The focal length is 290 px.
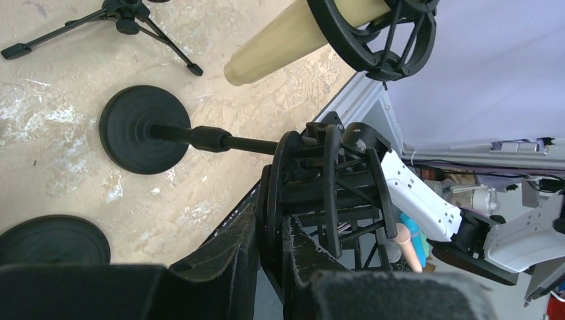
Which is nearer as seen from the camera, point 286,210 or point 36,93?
point 286,210

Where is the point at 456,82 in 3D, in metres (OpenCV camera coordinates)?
(0.362, -0.172, 0.608)

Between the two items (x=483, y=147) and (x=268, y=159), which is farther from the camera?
(x=483, y=147)

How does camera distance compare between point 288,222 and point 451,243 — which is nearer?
point 288,222

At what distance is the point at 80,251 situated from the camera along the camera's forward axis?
12.55 inches

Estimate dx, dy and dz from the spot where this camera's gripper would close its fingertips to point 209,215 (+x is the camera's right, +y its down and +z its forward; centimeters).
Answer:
(-11.0, 5.6, 28.8)

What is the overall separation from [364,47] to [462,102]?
0.613 metres

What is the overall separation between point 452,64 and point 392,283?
68.1cm

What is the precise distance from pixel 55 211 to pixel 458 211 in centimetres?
59.1

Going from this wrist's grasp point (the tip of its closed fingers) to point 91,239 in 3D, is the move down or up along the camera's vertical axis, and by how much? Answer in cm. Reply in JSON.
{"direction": "down", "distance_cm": 6.4}

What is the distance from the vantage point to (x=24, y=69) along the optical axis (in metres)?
0.289

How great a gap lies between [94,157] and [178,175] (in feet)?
0.334

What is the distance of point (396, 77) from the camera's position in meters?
0.145

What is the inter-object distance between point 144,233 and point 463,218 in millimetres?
519

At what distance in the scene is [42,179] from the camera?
0.304 metres

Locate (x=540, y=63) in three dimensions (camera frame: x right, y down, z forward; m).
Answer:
(0.450, -0.176, 0.504)

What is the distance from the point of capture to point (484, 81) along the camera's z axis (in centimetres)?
57.3

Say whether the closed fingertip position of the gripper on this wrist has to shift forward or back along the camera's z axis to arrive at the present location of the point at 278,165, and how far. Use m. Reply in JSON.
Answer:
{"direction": "back", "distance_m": 0.019}

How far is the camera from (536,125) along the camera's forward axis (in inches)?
23.05

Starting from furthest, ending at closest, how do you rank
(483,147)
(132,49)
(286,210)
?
(483,147)
(132,49)
(286,210)

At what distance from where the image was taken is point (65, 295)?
0.101 feet

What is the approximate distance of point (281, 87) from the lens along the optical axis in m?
0.509

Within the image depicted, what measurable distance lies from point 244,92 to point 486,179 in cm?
65.8

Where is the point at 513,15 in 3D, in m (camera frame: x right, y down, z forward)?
(0.380, -0.247, 0.475)

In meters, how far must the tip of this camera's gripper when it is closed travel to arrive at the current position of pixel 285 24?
0.120

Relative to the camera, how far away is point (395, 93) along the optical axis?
70.9 centimetres

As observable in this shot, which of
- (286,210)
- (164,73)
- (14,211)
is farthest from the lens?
(164,73)
